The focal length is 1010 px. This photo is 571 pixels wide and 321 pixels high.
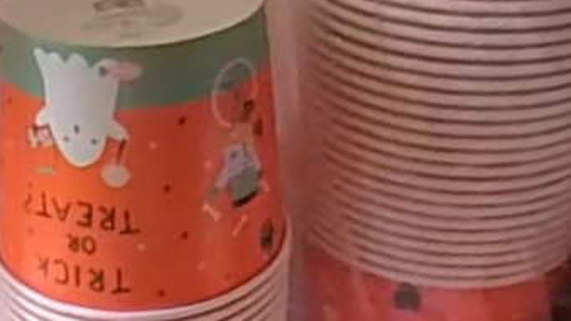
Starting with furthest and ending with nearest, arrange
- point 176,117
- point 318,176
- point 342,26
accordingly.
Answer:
1. point 318,176
2. point 342,26
3. point 176,117

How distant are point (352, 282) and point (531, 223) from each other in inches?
3.90

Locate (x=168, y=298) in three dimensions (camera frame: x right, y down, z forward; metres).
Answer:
(-0.057, 0.067, 0.488)

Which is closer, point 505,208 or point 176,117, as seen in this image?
point 176,117

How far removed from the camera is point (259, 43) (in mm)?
488

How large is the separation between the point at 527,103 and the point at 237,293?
168 millimetres

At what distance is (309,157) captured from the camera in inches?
22.03

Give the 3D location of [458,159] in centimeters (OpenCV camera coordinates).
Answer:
(8.3, 0.0, 50.7)

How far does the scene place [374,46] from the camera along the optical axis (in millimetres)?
495

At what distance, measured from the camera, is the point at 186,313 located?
1.673 feet

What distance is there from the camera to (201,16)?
489 mm

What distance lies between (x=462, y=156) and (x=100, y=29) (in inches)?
7.28

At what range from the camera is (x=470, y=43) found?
1.578 ft

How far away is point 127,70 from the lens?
0.438m

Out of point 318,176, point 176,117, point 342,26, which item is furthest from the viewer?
point 318,176

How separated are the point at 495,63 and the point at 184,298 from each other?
18.3 cm

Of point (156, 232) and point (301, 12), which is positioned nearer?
point (156, 232)

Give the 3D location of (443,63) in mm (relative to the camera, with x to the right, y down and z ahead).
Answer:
(72, -44, 487)

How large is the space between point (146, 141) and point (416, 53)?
0.438ft

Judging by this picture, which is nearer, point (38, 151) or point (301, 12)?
point (38, 151)

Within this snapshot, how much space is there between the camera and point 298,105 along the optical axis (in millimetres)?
559

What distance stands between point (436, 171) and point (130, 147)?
156 millimetres

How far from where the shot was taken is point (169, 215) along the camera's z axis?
0.470 meters
